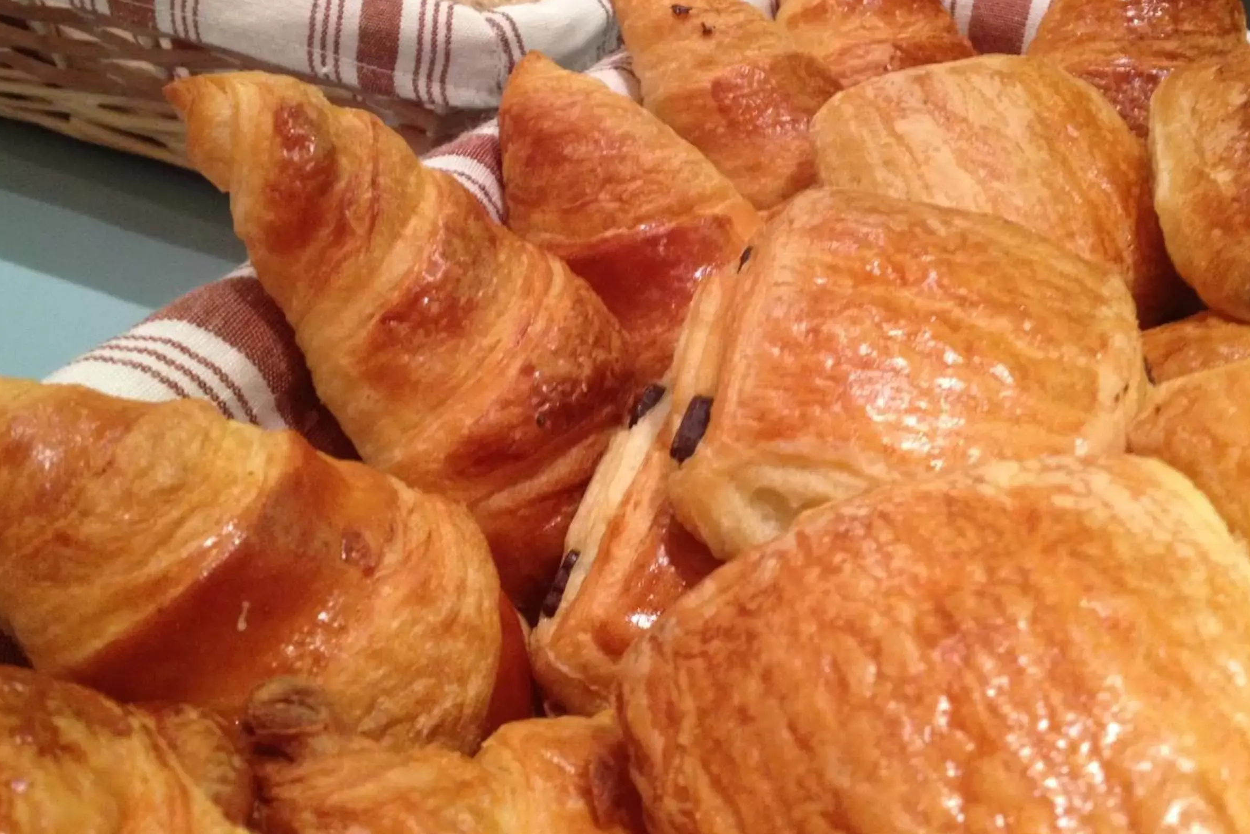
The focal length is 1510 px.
Judging by eye, the golden brown croissant located at (215, 560) is 25.4 cm from the camera.
The camera sees the baked pastry crust located at (890, 360) at a depth of 25.7 cm.
